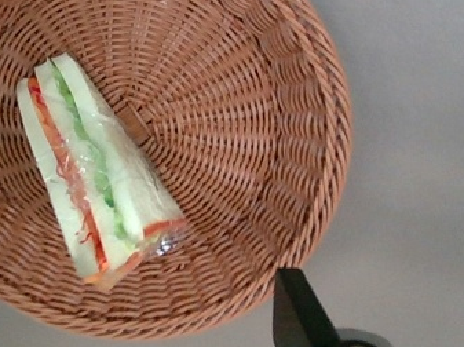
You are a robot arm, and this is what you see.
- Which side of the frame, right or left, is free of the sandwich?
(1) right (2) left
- 1
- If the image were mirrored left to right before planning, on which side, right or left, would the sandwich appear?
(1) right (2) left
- 1
